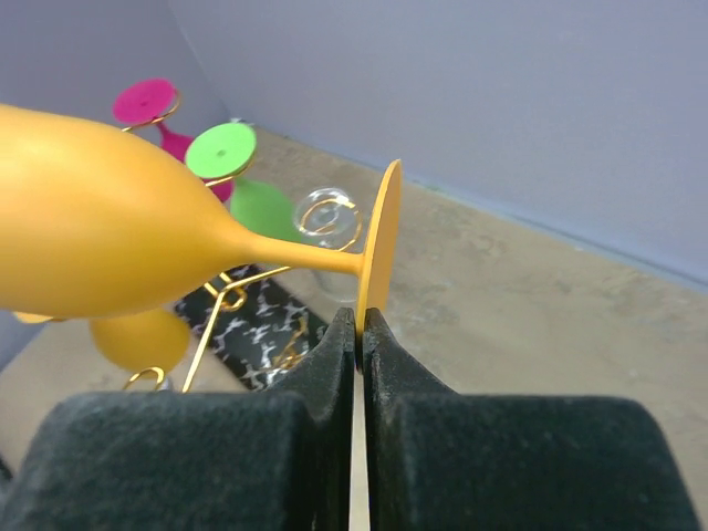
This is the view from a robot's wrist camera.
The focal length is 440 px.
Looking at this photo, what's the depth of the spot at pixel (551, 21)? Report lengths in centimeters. Approximately 43.3 centimeters.
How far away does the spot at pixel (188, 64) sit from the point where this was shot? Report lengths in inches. It's about 32.8 inches away.
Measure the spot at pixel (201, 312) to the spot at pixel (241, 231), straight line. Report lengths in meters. ~0.561 meters
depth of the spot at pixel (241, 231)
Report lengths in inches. The spot at pixel (241, 231) sits about 6.2 inches away.
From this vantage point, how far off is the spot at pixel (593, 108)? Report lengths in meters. Depth: 0.480 meters.
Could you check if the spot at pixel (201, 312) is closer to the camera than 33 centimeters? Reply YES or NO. NO
